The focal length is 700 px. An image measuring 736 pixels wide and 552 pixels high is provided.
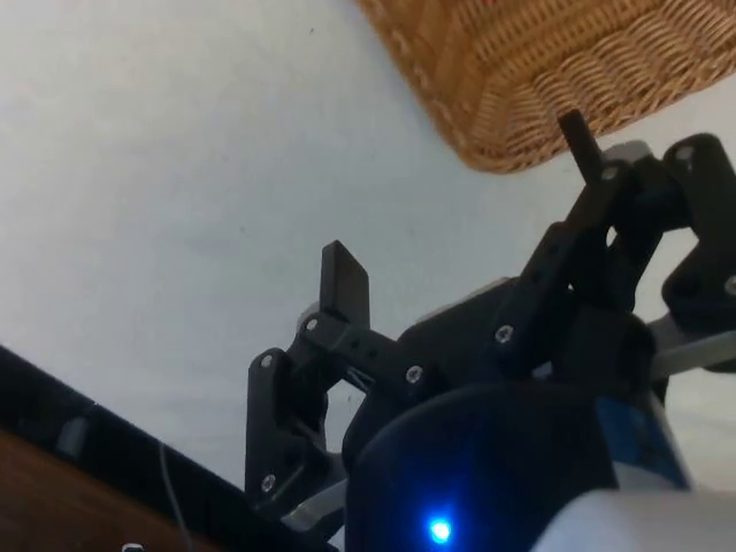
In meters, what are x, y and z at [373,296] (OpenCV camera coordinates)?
(0.003, 0.007, 0.620)

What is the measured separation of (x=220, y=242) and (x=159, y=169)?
80mm

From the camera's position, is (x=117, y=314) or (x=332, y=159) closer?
(x=332, y=159)

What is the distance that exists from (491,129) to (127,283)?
34.9 centimetres

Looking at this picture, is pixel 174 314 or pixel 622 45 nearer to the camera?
pixel 622 45

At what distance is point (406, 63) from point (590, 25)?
0.122 m

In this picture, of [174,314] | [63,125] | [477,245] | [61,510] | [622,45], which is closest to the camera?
[622,45]

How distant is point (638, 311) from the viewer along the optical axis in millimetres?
632

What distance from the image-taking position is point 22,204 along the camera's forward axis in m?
0.551

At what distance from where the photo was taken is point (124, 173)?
1.727ft

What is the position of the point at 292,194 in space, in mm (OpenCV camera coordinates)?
(-60, -72, 539)

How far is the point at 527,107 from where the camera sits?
1.466 ft

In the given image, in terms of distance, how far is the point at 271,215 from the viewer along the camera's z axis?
554 millimetres

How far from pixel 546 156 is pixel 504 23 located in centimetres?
8.4

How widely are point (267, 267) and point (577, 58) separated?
11.66 inches

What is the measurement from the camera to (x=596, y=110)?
0.421 m

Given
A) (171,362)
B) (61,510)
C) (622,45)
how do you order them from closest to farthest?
(622,45) → (171,362) → (61,510)

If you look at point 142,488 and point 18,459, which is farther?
point 142,488

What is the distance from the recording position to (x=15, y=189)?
53.9cm

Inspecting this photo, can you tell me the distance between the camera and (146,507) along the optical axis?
39.75 inches

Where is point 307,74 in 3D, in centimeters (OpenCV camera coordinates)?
(-4.1, -14.2, 46.5)

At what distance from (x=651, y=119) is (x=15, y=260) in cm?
51.4

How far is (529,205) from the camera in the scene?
0.544 m
